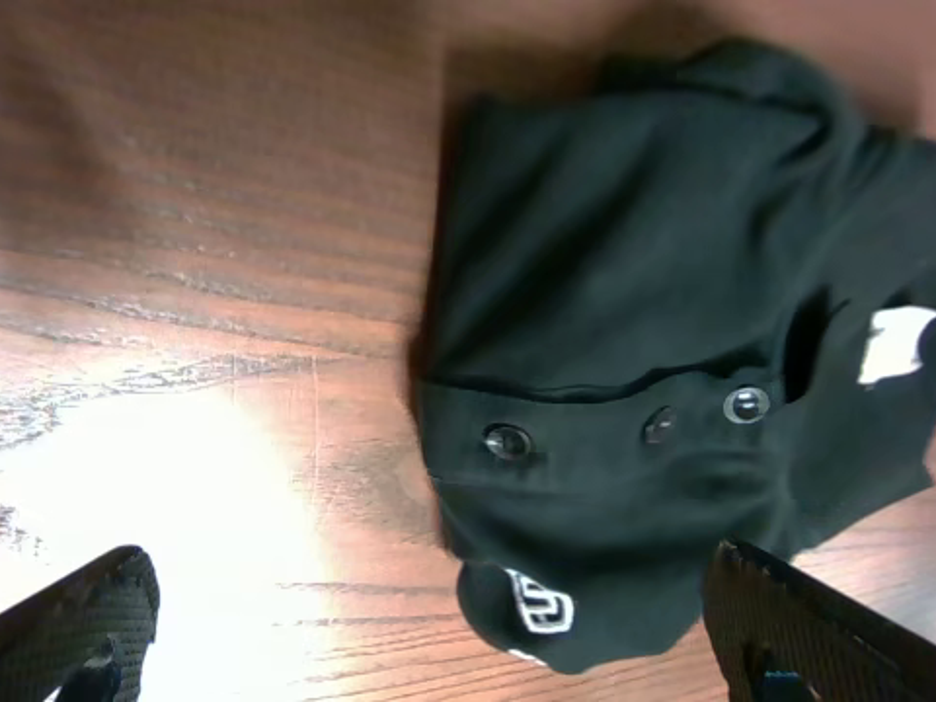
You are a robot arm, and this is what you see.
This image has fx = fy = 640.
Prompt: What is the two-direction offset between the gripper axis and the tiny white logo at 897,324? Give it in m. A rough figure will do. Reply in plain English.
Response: In gripper coordinates, pointing the fingers straight at the tiny white logo at 897,324 calls for a shift of 0.19 meters to the right and 0.03 meters down.

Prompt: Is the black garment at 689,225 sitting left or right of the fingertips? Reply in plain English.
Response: Horizontally, the black garment at 689,225 is offset from the gripper to the right.

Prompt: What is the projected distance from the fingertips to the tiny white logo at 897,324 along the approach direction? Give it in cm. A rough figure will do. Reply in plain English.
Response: Counting only the direction the gripper points, the tiny white logo at 897,324 is ahead of the jaw tips by 16 centimeters.

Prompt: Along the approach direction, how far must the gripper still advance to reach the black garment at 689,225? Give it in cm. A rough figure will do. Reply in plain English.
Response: The fingertips would draw level with the black garment at 689,225 after a forward move of 10 centimeters.

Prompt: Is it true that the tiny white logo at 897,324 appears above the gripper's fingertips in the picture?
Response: Yes.

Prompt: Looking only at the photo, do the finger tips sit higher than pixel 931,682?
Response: Yes.

